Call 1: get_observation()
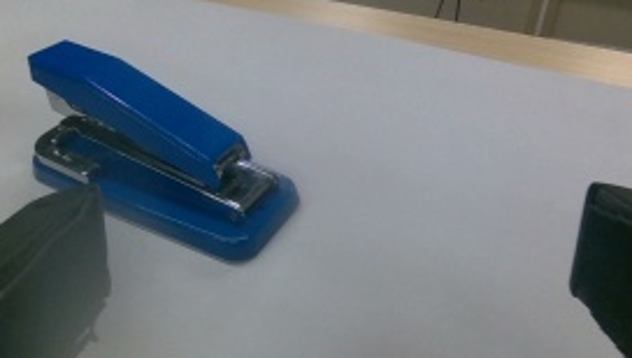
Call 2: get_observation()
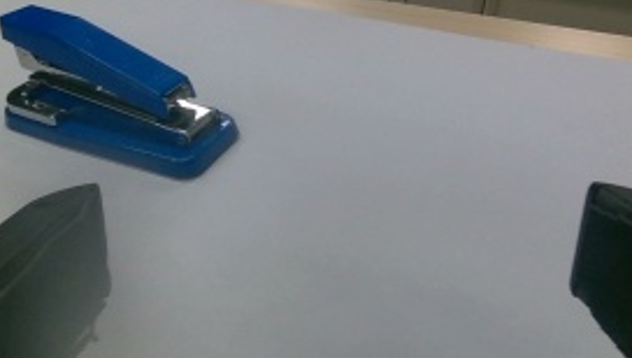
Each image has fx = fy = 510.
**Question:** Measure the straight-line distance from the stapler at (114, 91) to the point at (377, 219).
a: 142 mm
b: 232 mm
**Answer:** a

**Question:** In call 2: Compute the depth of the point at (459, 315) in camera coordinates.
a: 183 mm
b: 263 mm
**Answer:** a

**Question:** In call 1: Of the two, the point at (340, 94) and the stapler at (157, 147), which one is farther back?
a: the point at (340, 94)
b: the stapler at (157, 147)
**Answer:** a

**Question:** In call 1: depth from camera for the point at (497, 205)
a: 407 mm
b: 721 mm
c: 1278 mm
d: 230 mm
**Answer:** d

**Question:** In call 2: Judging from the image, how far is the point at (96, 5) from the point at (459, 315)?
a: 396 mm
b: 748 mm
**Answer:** a

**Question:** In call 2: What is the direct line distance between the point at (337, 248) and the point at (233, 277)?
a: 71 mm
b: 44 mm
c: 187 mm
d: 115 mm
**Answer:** b

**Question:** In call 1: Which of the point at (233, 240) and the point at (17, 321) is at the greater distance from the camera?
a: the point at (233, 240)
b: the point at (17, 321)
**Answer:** a

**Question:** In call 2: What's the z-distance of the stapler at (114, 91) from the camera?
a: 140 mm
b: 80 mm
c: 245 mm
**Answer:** c

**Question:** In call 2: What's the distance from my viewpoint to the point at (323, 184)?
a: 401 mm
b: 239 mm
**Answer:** b

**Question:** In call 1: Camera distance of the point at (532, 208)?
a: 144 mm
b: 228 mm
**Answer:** b

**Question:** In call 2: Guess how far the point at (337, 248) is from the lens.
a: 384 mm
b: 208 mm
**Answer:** b

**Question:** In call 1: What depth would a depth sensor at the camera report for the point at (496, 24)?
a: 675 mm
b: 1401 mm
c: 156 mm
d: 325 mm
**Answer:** b

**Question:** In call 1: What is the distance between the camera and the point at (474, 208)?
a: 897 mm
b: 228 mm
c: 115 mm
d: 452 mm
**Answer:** b

